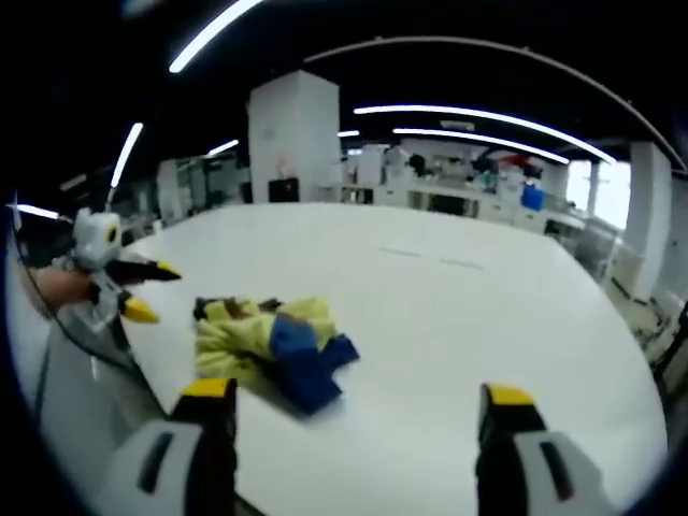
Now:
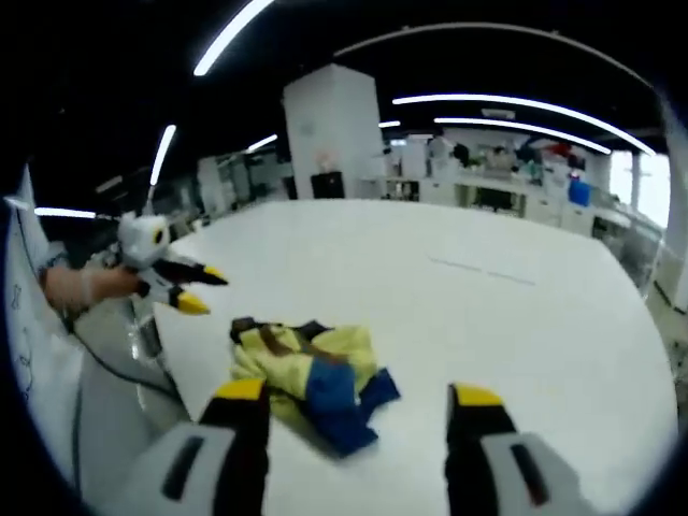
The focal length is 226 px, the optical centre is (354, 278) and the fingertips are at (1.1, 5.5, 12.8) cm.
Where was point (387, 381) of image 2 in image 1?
[346, 343]
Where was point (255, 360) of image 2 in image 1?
[219, 326]
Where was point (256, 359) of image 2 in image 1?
[220, 325]
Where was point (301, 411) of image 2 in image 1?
[265, 373]
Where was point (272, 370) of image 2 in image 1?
[236, 328]
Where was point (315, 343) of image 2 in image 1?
[276, 311]
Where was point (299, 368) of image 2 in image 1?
[262, 321]
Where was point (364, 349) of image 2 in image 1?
[323, 318]
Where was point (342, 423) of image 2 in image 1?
[306, 379]
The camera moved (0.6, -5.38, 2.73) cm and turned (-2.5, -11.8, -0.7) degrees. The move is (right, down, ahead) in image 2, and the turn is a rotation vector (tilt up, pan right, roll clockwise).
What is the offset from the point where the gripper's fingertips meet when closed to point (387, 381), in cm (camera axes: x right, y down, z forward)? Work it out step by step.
Same point in image 1: (346, 343)
Lens distortion: too large to triangulate
Depth by eye: about 25.3 cm
Right of the camera: about 4.1 cm
Down from the camera: about 12.5 cm
From the fingertips = (right, down, depth) - fingertips = (4.1, 12.5, 25.3) - (1.1, 5.5, 12.8) = (3.0, 7.0, 12.5) cm
Between the fingers? no
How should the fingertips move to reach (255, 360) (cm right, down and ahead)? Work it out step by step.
Same point in image 1: (219, 326)
Lens distortion: too large to triangulate
Depth by eye: about 24.5 cm
Right of the camera: about -12.1 cm
Down from the camera: about 10.0 cm
From the fingertips = (right, down, depth) - fingertips = (-12.1, 10.0, 24.5) - (1.1, 5.5, 12.8) = (-13.2, 4.5, 11.7) cm
Between the fingers? no
